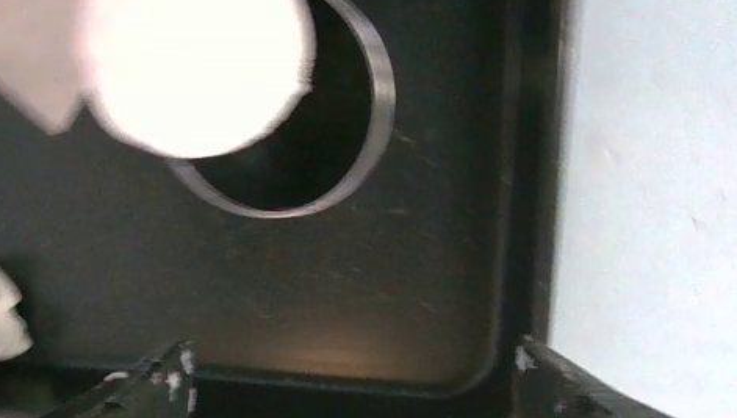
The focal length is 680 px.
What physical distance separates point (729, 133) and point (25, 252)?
0.256 meters

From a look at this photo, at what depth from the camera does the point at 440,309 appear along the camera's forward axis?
0.239 metres

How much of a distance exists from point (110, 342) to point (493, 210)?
160 millimetres

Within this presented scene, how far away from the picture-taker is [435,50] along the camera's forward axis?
0.219 metres

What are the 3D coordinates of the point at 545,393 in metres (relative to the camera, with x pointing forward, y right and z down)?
(0.123, 0.033, 0.034)

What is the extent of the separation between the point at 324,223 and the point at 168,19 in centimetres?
8.5

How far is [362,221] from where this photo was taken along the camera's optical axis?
0.775ft

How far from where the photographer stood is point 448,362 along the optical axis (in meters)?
0.243

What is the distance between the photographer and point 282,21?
0.187 m

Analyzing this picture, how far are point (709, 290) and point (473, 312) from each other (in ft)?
0.255

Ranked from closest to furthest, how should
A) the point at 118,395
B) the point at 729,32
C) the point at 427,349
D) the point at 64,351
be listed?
1. the point at 118,395
2. the point at 729,32
3. the point at 427,349
4. the point at 64,351

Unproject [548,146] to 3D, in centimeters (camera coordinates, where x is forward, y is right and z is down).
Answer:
(19.6, 5.1, -1.8)

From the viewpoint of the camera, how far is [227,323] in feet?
0.837

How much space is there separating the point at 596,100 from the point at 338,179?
8.7 cm

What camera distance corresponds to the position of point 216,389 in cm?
25.7

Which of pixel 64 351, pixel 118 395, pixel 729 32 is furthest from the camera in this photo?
pixel 64 351

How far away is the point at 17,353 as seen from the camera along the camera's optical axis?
265 mm

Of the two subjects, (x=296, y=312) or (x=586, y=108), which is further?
(x=296, y=312)

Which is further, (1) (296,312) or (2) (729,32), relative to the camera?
(1) (296,312)

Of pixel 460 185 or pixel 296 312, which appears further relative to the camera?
pixel 296 312

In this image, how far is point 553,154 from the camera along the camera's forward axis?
0.643 ft

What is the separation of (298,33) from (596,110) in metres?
0.096

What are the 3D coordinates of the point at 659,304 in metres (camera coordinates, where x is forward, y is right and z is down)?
(0.225, 0.098, 0.032)
